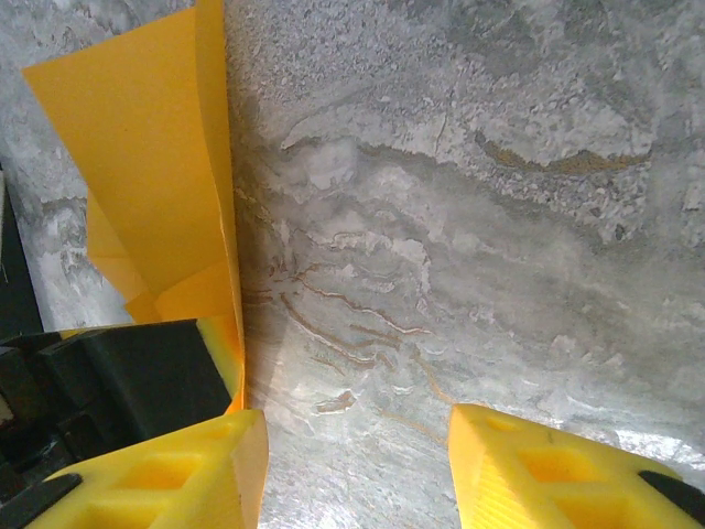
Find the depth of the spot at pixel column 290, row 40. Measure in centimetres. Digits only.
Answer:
15.4
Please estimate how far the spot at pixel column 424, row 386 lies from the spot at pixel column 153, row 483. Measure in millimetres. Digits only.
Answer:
89
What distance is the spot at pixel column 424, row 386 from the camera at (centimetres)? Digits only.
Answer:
14.1
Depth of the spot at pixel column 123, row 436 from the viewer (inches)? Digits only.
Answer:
5.6
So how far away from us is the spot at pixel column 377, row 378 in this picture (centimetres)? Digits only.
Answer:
15.4
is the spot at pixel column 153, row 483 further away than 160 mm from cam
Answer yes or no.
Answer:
no
